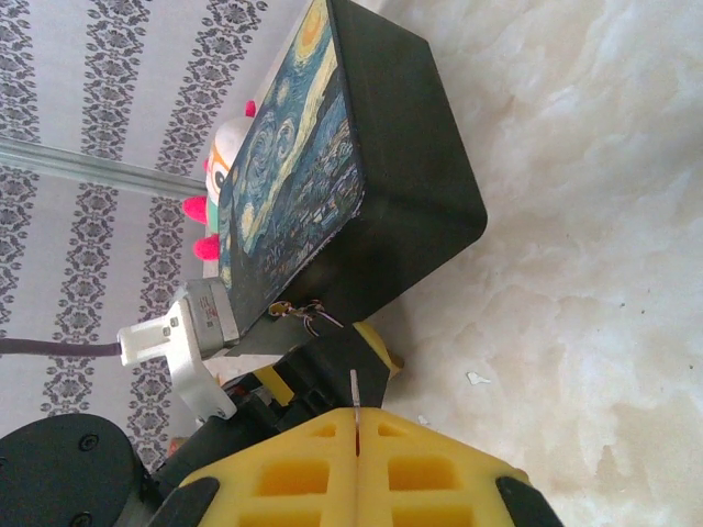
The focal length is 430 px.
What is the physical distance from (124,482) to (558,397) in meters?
0.178

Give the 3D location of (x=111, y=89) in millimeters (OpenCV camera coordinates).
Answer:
(-389, -289, 692)

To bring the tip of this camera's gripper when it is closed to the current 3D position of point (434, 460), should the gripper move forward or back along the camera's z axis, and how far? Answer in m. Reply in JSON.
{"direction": "back", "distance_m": 0.022}

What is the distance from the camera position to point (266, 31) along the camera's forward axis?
1.988ft

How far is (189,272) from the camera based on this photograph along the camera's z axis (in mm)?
913

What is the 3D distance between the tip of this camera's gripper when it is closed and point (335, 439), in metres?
0.019

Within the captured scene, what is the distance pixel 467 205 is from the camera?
23.8cm

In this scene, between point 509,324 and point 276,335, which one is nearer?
point 509,324

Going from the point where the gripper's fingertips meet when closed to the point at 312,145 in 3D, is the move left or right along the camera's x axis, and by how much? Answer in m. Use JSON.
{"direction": "left", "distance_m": 0.024}

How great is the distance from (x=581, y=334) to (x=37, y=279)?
0.878 m

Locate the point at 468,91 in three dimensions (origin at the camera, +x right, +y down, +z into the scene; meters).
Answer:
(0.074, -0.112, 0.272)

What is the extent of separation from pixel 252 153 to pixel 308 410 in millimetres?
226

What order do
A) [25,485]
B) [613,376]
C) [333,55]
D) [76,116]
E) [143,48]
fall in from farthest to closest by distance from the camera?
[76,116] > [143,48] > [333,55] > [613,376] > [25,485]

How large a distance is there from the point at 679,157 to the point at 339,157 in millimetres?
146

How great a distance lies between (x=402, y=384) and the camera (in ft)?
0.954

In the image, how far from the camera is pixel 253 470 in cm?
6.7

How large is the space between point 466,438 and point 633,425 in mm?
91

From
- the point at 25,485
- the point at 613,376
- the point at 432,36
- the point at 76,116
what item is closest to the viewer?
the point at 25,485

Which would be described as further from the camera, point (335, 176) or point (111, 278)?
point (111, 278)

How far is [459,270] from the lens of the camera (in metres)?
0.260

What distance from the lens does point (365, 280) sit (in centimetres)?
27.2

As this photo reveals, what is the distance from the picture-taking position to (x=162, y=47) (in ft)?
2.048

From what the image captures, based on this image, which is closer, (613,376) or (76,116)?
(613,376)

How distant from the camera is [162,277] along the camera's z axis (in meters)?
0.880

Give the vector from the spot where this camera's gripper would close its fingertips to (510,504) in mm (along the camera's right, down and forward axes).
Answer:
(21, -4, -36)

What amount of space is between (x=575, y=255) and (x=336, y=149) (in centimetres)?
12.7

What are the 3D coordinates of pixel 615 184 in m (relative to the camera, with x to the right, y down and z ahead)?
(0.115, -0.036, 0.186)
